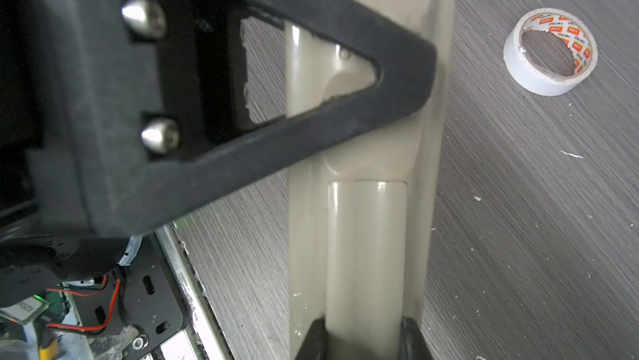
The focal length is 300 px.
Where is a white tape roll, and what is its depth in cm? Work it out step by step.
Pixel: (553, 21)
Endpoints: (521, 85), (578, 20)
Span in the image = √((578 − 521)² + (85 − 20)²) = 86 px
Real span ≈ 9.7 cm
Distance = focal length × real span / span in the image = 300 × 9.7 / 86 = 33.8 cm
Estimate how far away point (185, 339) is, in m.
0.251
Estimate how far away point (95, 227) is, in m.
0.062
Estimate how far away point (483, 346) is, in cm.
26.1
